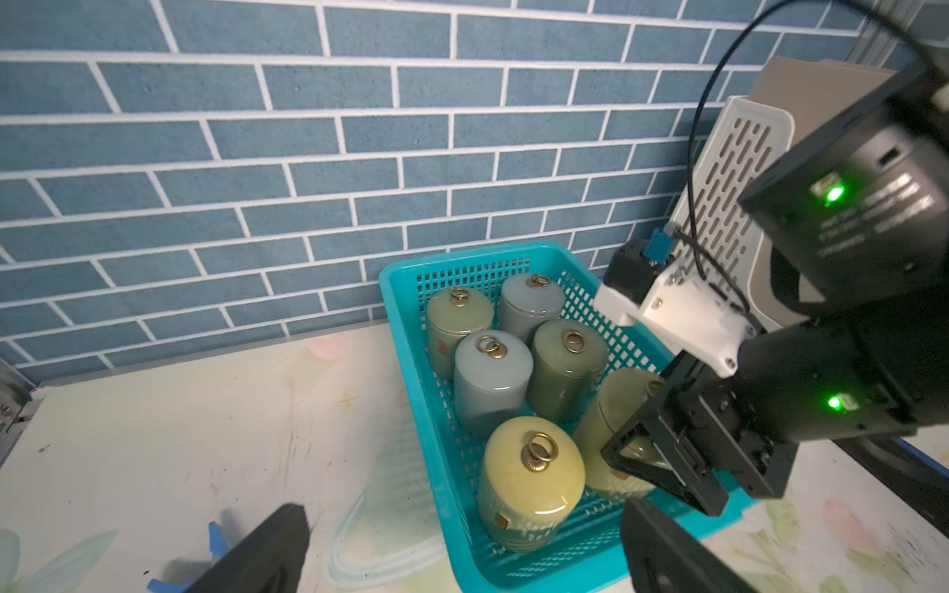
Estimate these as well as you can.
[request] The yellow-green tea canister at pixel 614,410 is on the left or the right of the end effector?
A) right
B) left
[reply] A)
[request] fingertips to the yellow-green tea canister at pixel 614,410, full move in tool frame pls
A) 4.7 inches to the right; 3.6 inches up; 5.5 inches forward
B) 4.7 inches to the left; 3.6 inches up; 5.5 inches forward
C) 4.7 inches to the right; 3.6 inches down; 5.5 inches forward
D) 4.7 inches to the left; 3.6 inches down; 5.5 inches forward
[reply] C)
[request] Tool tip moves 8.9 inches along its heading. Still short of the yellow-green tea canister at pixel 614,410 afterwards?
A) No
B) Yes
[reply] A)
